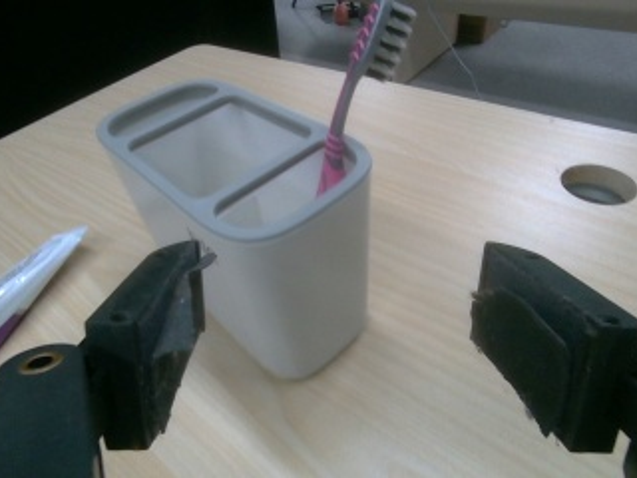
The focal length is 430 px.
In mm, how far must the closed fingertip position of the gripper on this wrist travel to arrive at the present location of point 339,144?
87

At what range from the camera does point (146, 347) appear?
0.07 metres

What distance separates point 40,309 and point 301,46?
2.08m

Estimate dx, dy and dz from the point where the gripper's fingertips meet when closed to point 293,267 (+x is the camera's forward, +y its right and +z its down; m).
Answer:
(0.058, -0.014, 0.005)

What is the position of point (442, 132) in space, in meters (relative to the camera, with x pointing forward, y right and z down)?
(0.398, 0.113, -0.097)

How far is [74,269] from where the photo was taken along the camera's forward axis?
31.0 centimetres

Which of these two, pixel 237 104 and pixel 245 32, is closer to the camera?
pixel 237 104

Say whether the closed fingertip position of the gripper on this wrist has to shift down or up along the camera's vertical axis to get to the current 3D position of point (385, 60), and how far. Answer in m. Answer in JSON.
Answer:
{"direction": "up", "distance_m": 0.078}

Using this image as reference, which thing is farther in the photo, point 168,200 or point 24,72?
point 24,72

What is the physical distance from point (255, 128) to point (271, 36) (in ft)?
4.08

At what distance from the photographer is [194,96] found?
0.839 feet

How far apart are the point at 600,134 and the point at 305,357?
1.075 feet

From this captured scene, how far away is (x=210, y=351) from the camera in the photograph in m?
0.25

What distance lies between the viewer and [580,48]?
6.227 feet

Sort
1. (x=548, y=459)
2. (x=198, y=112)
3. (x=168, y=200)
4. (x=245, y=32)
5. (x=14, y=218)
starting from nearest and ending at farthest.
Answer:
(x=168, y=200)
(x=548, y=459)
(x=198, y=112)
(x=14, y=218)
(x=245, y=32)

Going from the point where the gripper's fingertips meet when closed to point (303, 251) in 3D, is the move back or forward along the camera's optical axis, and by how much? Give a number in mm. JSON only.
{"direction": "forward", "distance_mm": 55}

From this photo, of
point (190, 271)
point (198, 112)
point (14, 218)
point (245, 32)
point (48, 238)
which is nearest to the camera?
point (190, 271)

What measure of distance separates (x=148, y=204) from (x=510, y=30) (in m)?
2.33

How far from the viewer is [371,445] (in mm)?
210

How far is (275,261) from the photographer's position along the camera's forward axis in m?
0.16

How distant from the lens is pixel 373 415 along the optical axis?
0.22m

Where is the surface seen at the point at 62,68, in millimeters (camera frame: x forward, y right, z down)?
(829, -506, -337)

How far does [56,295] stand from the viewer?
0.29 metres

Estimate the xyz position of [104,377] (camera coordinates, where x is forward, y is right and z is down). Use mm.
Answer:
(65, -33, 21)

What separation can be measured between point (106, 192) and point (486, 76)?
1.77 metres

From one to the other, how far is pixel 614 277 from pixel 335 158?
19.8 centimetres
